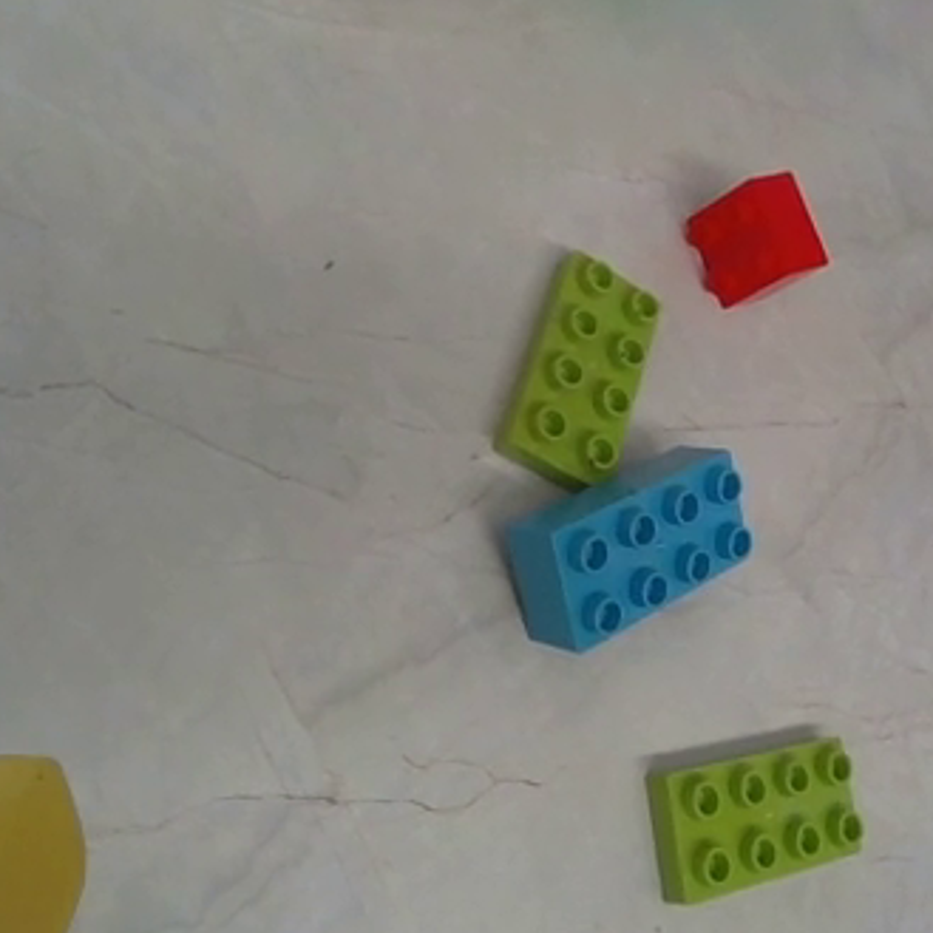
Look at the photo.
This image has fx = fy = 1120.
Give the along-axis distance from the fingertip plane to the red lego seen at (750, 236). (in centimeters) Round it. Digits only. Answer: 25
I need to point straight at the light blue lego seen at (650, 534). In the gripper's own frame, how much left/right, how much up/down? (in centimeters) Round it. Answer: right by 1, down by 8
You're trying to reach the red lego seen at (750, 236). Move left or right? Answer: right
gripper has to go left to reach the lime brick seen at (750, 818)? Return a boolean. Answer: false
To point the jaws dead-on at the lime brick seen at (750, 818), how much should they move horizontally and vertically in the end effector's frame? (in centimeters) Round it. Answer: right by 3, down by 15
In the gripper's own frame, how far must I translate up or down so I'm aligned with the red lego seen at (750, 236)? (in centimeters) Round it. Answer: down by 3
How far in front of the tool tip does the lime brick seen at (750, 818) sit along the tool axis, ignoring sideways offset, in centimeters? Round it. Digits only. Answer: 14
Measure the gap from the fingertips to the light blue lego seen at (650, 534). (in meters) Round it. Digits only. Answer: 0.18
